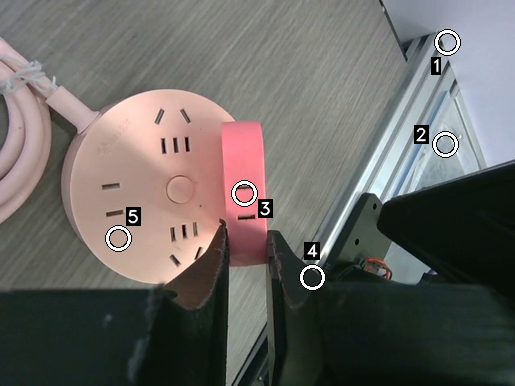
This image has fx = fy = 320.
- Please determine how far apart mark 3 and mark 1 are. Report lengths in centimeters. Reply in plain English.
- Roughly 37.4 centimeters.
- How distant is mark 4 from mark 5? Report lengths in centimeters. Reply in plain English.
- roughly 10.0 centimeters
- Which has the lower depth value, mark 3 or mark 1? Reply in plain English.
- That would be mark 3.
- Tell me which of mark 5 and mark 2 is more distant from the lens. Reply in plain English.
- The farther one is mark 2.
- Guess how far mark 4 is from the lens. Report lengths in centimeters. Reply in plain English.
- 8.7 centimeters.
